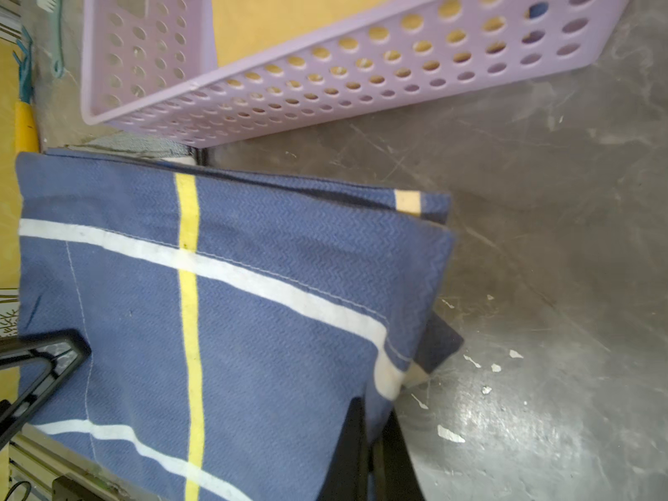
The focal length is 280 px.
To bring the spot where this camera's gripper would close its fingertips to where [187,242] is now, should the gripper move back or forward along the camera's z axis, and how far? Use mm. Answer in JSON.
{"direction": "forward", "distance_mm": 34}

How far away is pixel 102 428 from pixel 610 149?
307mm

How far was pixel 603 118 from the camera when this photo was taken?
0.128 m

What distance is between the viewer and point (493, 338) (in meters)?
0.152

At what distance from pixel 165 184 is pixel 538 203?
0.598ft

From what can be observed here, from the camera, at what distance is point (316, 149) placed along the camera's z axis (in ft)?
0.726

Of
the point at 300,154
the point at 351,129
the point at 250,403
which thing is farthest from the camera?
the point at 300,154

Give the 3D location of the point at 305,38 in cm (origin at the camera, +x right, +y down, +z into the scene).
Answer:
(-1.2, -8.8, 12.8)

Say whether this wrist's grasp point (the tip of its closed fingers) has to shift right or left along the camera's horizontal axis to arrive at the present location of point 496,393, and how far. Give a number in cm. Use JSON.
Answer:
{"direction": "right", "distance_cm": 8.1}

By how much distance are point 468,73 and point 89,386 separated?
26.8cm

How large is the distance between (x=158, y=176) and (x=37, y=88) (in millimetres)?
611

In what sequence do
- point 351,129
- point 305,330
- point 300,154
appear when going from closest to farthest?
point 305,330
point 351,129
point 300,154

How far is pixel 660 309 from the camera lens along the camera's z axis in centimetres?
11.5

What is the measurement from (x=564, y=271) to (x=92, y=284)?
25.1cm

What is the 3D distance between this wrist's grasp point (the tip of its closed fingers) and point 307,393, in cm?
2.3

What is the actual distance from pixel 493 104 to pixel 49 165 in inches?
9.36

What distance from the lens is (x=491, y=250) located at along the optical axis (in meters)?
0.154

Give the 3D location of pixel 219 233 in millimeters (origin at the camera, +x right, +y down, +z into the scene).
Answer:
(-45, -6, 119)

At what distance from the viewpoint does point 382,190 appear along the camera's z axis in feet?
0.275

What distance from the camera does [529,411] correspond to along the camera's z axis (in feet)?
0.464

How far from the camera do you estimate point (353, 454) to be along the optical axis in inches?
2.69

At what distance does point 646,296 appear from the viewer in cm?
11.8

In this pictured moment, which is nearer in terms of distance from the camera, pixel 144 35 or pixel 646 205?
pixel 646 205

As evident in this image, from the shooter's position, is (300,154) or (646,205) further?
(300,154)

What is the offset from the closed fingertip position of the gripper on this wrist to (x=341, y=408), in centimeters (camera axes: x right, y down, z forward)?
(-0.8, 0.0, 0.3)

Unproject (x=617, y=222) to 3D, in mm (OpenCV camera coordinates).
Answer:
(140, -13, 124)

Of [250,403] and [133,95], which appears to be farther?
[133,95]
